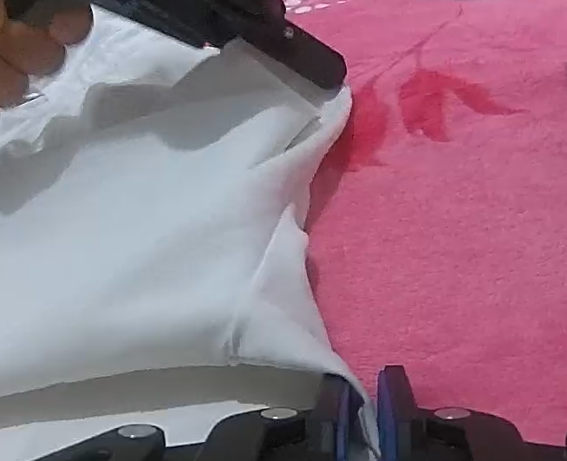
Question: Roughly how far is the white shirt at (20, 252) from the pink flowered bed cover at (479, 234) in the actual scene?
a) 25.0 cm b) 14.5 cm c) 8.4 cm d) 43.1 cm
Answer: b)

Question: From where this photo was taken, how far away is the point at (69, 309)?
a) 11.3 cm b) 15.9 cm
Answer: b)

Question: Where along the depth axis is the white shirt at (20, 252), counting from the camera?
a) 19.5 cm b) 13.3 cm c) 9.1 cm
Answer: a)

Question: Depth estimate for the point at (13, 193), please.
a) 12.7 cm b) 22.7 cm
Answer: b)

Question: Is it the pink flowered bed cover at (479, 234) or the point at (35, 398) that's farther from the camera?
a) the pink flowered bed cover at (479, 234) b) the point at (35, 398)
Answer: a)

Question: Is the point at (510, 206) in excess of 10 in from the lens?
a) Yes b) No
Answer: b)

